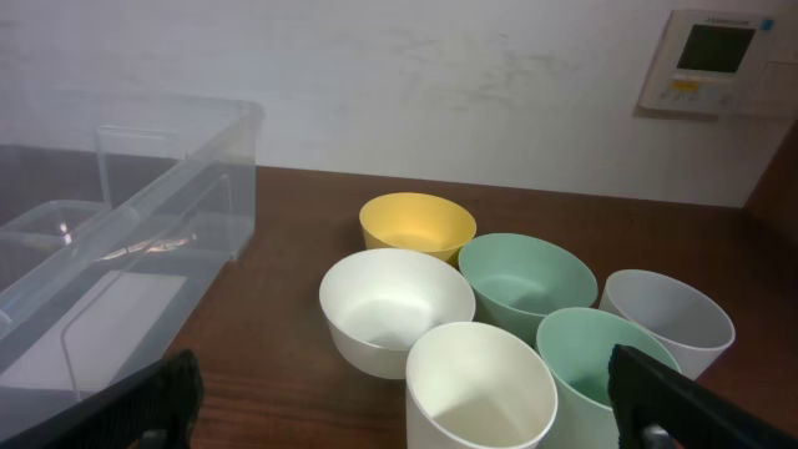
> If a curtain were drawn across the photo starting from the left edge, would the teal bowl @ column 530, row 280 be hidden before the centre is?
no
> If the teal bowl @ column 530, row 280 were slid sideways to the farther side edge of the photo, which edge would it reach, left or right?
left
